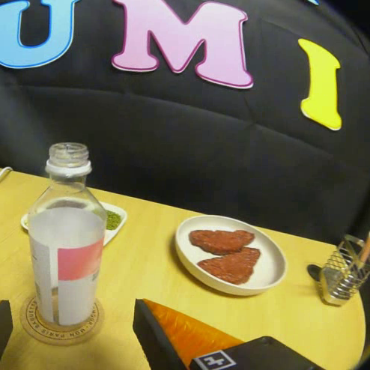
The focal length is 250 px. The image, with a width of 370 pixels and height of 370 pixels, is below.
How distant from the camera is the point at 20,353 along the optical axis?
0.13 m

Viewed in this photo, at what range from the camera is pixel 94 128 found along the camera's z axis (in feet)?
1.88

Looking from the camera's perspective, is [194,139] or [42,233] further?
[194,139]

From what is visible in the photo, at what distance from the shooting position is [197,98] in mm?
560

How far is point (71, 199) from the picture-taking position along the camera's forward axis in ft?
0.43

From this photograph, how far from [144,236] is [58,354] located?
24.9 cm

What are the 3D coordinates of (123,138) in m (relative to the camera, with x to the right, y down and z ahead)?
(-0.146, -0.133, 0.585)

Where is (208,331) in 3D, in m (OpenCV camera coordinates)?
(0.021, 0.080, 0.104)

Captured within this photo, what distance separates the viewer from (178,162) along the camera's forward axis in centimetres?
60.9

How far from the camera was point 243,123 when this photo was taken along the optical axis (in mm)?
582

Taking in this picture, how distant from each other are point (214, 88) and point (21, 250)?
55.4 centimetres

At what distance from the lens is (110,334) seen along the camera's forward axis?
0.18 m

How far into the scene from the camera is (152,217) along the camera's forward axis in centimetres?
45.5

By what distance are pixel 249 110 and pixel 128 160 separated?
346mm

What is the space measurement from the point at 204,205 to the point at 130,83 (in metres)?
0.39

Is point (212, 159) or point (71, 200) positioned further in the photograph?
point (212, 159)

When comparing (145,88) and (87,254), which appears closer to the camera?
(87,254)
